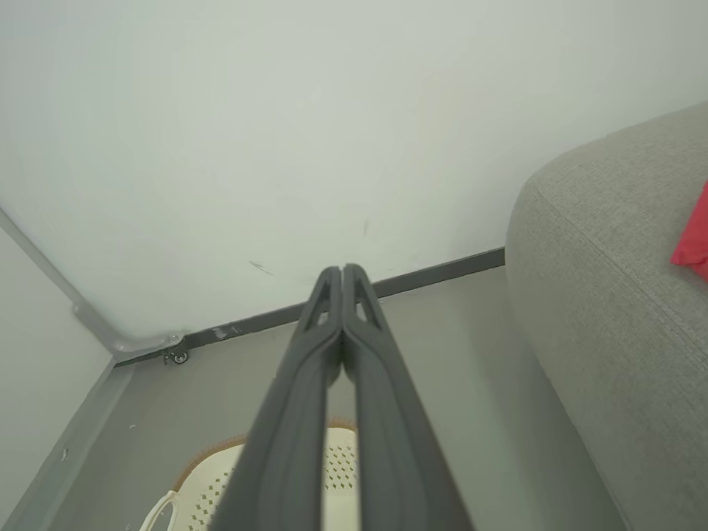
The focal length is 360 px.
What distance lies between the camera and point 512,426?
22.13 inches

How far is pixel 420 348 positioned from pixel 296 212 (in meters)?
0.383

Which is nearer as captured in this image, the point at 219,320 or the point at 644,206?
the point at 644,206

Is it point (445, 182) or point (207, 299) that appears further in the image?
point (207, 299)

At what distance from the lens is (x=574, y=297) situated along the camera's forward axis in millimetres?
351

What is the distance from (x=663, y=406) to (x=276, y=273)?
2.415 feet

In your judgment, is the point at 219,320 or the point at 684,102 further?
the point at 219,320

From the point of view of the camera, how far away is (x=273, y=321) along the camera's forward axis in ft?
3.100

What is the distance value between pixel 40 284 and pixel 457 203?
0.992 meters

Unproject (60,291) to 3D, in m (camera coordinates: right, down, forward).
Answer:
(-0.754, 0.065, 0.864)

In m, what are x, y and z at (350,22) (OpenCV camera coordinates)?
(-0.006, -0.379, 0.594)

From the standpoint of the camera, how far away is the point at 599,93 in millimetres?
652

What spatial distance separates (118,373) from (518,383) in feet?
3.278

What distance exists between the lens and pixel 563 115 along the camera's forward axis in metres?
0.671

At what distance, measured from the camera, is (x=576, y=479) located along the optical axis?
1.569 ft

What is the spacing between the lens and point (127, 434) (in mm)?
803

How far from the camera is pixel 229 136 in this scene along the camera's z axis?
69.0 cm
